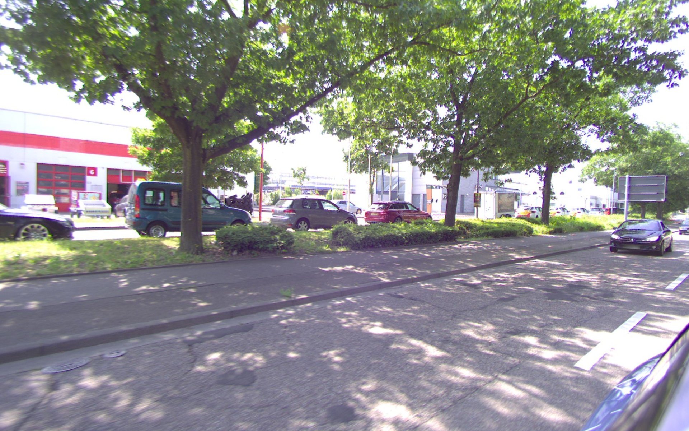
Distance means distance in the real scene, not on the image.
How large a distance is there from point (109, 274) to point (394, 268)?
5711 mm

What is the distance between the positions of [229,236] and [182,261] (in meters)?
1.32

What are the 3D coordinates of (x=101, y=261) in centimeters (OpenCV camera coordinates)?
(-477, 96, 711)

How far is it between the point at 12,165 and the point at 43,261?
26135 millimetres

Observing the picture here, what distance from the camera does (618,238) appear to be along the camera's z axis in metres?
14.2

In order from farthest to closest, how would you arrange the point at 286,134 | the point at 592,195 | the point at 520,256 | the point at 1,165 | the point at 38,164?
the point at 592,195
the point at 1,165
the point at 38,164
the point at 520,256
the point at 286,134

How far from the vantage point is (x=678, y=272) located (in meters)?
9.44

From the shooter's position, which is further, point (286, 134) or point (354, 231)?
point (354, 231)

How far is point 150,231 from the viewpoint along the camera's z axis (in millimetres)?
10719

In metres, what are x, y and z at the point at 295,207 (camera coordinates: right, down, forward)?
(-1.76, -0.13, 14.13)

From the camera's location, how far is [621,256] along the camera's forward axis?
12.7 m

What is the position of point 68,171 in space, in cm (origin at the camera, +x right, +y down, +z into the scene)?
(-2113, -301, 2769)

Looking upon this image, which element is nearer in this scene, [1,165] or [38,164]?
[38,164]

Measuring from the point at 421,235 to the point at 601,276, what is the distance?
5389mm

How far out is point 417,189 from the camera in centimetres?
4791

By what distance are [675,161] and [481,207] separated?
3175cm

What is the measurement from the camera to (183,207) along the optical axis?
8736mm

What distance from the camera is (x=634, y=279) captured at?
27.0 ft

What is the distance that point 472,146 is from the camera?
15575 mm

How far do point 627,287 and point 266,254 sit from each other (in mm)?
7923

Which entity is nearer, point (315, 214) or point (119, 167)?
point (315, 214)

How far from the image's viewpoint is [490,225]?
17.9 m

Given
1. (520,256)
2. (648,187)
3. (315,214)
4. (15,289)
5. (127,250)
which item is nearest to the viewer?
(15,289)
